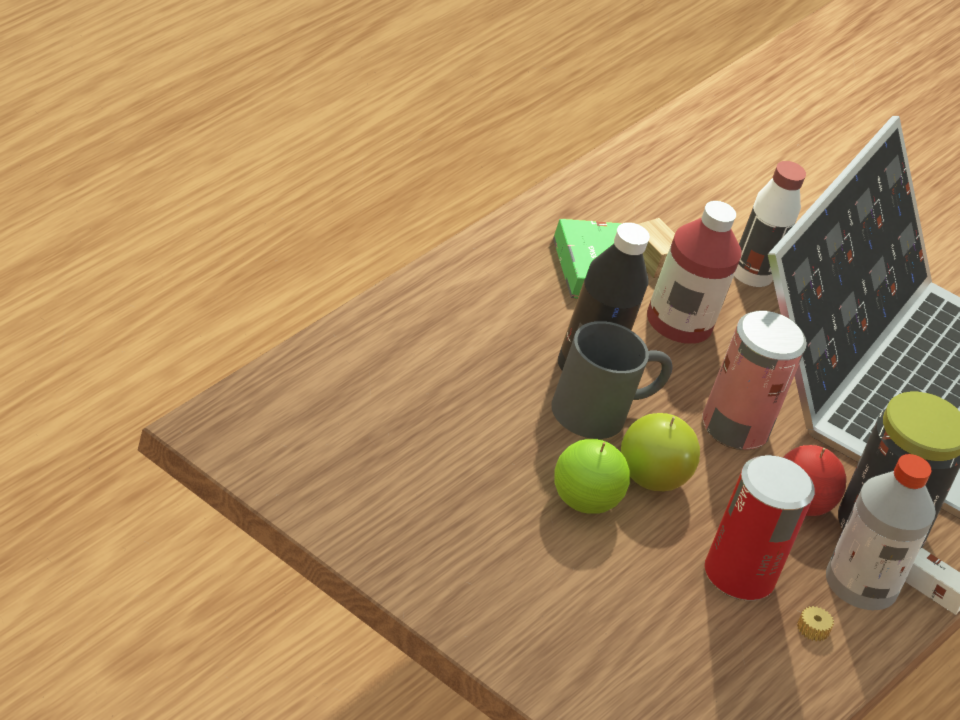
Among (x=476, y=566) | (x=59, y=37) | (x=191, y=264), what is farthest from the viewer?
(x=59, y=37)

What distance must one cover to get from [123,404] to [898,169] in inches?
41.29

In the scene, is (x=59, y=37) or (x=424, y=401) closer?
(x=424, y=401)

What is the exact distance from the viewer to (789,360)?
9.508 feet

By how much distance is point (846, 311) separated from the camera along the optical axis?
3055 mm

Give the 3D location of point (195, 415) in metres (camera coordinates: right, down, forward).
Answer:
(-0.252, 0.049, 2.824)

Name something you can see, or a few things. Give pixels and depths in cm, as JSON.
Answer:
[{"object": "bottle", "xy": [696, 276], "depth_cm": 301.7}]

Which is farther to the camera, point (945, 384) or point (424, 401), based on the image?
point (945, 384)

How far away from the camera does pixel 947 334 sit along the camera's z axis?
10.371 ft

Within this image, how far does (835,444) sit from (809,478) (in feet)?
0.77

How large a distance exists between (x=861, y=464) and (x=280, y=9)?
5.777ft

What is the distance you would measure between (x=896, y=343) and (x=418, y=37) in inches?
58.15

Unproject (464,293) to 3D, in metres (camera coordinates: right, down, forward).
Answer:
(-0.015, -0.063, 3.045)

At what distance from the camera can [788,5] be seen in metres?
4.75

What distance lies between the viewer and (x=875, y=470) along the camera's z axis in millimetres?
2856

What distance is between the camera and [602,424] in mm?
2921

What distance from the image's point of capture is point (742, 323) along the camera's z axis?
2.91 meters

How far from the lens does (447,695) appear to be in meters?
3.52
